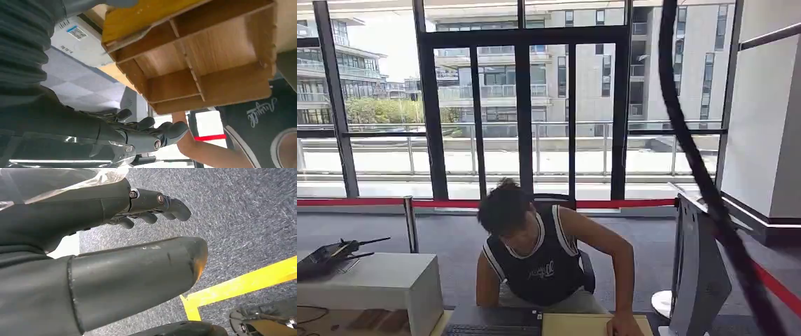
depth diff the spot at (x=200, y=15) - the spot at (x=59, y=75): -173.8cm
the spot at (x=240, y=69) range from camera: 25.6cm
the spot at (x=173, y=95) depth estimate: 27.0cm
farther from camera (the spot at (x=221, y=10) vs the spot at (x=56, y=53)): the spot at (x=56, y=53)
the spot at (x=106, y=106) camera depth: 313.1cm
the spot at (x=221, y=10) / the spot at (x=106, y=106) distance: 315.4cm
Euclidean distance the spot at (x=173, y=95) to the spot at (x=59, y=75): 203.9cm
